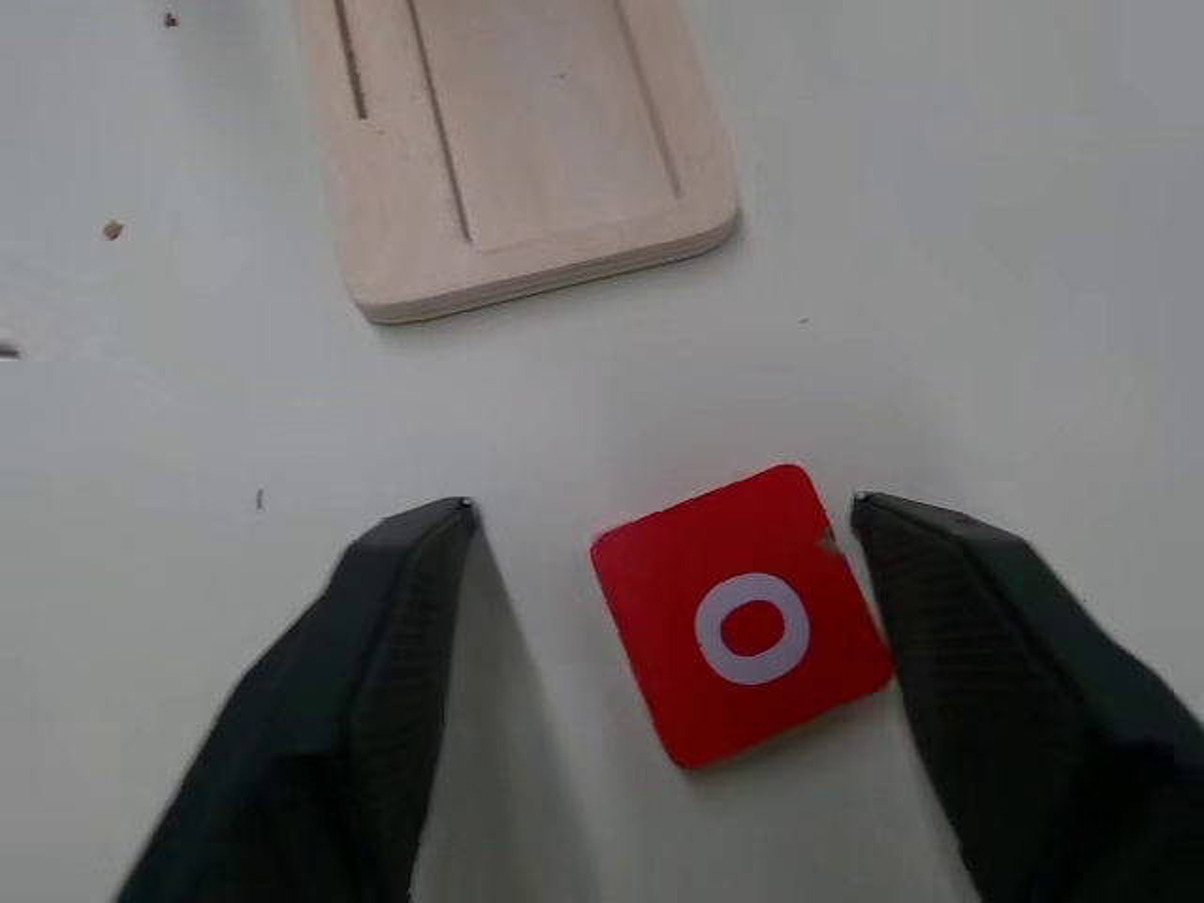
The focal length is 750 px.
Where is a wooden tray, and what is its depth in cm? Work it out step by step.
Position in the image: (523, 145)
Endpoints: (325, 165), (707, 100)
Span in the image = sqrt((707 - 325)^2 + (165 - 100)^2) = 387 px
Physical span: about 6.5 cm
Depth = focal length * physical span / span in the image = 750 * 6.5 / 387 = 12.6 cm
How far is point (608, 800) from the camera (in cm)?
10.2
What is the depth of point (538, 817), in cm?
10.1
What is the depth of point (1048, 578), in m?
0.071
